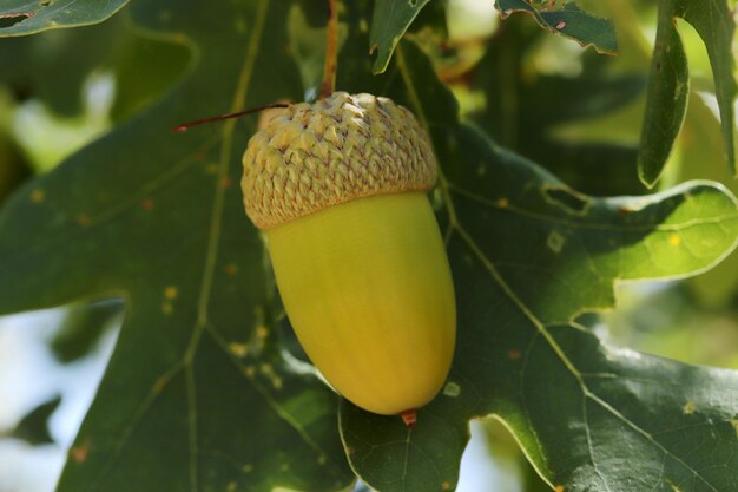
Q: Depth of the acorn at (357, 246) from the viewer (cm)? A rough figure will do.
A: ~14 centimetres
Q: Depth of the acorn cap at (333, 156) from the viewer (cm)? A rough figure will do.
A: ~15 centimetres
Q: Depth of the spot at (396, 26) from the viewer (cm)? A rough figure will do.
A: ~14 centimetres
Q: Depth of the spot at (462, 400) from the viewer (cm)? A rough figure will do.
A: ~16 centimetres
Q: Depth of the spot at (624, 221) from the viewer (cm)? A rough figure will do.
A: ~16 centimetres
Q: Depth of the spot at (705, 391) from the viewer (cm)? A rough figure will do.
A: ~16 centimetres
